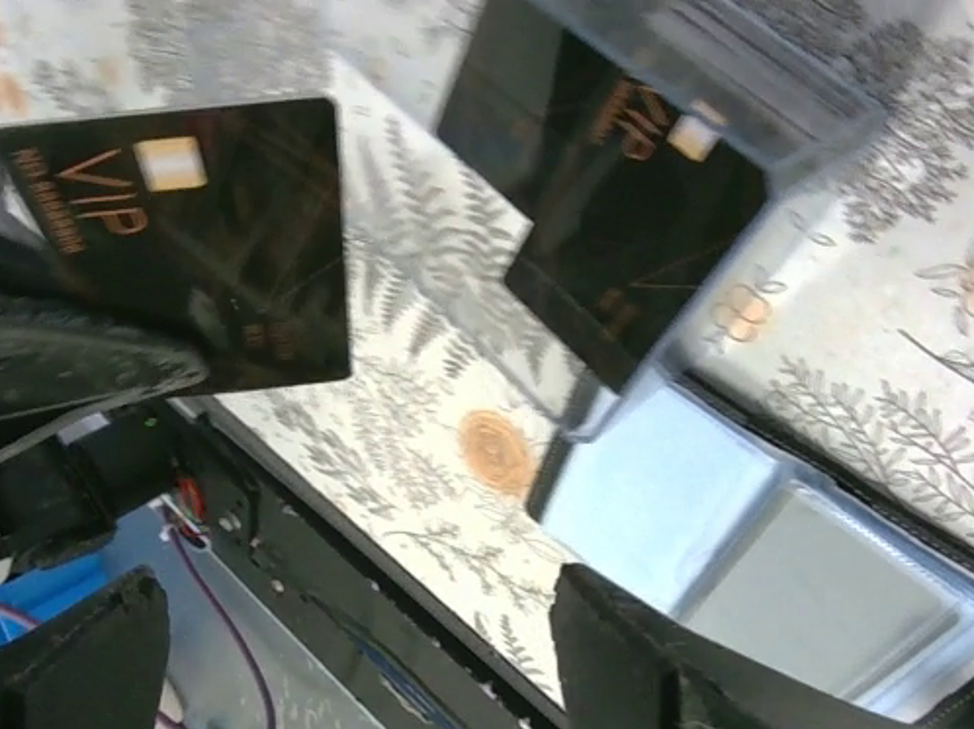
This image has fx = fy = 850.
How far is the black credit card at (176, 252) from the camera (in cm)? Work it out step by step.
Actual span ≈ 5.2 cm
Edges: (57, 263), (341, 238)
Apparent span = √((341 − 57)² + (263 − 238)²) = 285 px
Distance = focal length × actual span / apparent span = 850 × 5.2 / 285 = 15.5 cm
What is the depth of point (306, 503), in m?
0.525
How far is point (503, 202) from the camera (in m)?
0.302
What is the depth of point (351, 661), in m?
0.552
